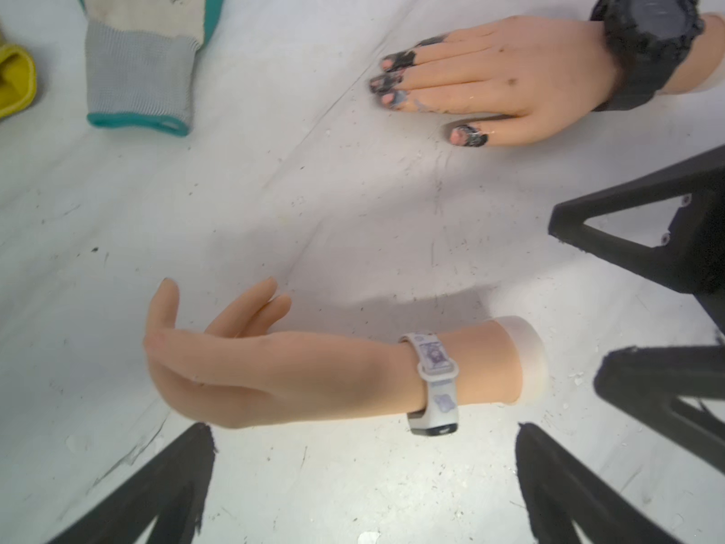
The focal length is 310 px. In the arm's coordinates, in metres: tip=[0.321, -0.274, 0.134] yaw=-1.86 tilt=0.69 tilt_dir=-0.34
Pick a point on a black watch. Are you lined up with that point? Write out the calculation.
Black watch: at (650, 29)
Going straight down, the gripper lands at: (363, 405)
Error right in the image ≈ 0.177 m
Error up in the image ≈ 0.203 m
Image right, in the arm's axes = (cos(yaw), sin(yaw)) = (cos(-1.86), sin(-1.86)) = (-0.285, -0.958)
Image up, in the arm's axes = (-sin(yaw), cos(yaw)) = (0.958, -0.285)
Move = error right · image right + error up · image up = 0.177 · (-0.285, -0.958) + 0.203 · (0.958, -0.285) = (0.144, -0.227) m
New position = tip + move = (0.321, -0.274) + (0.144, -0.227) = (0.465, -0.501) m
Length of the move = √(0.144² + (-0.227)²) = 0.269 m
Lined up (within 0.02 m)? 0.269 ≥ 0.02, so no
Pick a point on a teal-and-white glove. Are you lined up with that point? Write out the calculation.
Teal-and-white glove: at (146, 36)
Going straight down, the gripper lands at: (363, 405)
Error right in the image ≈ -0.159 m
Error up in the image ≈ 0.234 m
Image right, in the arm's axes = (cos(yaw), sin(yaw)) = (cos(-1.86), sin(-1.86)) = (-0.285, -0.958)
Image up, in the arm's axes = (-sin(yaw), cos(yaw)) = (0.958, -0.285)
Move = error right · image right + error up · image up = -0.159 · (-0.285, -0.958) + 0.234 · (0.958, -0.285) = (0.269, 0.086) m
New position = tip + move = (0.321, -0.274) + (0.269, 0.086) = (0.590, -0.188) m
Length of the move = √(0.269² + 0.086²) = 0.282 m
Lined up (within 0.02 m)? 0.282 ≥ 0.02, so no
